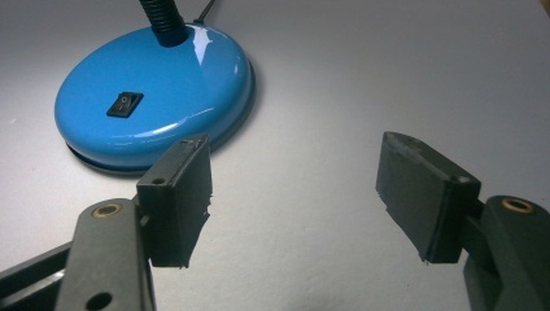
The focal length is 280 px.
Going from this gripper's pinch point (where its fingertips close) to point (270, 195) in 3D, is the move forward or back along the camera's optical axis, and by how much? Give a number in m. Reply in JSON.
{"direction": "forward", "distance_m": 0.052}

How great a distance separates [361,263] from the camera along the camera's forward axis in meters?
0.14

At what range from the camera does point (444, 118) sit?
189mm

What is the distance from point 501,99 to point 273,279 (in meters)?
0.20

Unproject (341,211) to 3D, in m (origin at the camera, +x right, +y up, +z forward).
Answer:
(0.037, -0.031, 0.155)

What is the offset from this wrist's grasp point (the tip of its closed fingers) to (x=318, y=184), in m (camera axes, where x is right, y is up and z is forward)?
(0.017, -0.011, 0.054)

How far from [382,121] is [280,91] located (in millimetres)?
77

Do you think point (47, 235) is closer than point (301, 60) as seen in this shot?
Yes

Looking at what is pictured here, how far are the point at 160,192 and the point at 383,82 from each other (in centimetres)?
19.3

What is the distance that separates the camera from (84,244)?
0.06m

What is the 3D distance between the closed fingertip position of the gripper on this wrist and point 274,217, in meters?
0.05

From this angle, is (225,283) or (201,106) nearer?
(225,283)

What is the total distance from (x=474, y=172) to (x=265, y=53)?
0.18m

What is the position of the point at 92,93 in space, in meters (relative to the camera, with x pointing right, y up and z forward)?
(-0.124, 0.042, 0.190)

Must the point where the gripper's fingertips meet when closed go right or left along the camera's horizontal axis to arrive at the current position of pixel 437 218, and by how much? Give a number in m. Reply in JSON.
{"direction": "right", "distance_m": 0.033}

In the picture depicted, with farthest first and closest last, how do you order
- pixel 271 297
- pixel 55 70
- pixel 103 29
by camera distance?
pixel 103 29 > pixel 55 70 > pixel 271 297

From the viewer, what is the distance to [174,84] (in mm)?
190

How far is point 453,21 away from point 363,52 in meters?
0.10

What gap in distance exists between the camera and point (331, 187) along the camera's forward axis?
0.17 meters

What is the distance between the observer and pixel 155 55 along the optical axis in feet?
0.69

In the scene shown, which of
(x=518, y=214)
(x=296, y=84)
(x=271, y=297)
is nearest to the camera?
(x=518, y=214)

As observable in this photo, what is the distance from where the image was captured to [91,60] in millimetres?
214

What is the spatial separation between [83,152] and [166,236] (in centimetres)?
13.9

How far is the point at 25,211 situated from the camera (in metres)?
0.17

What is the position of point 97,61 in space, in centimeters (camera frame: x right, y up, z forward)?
(-13.4, 7.1, 21.2)

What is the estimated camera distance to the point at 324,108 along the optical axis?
0.662 feet

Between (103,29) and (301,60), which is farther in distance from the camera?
(103,29)
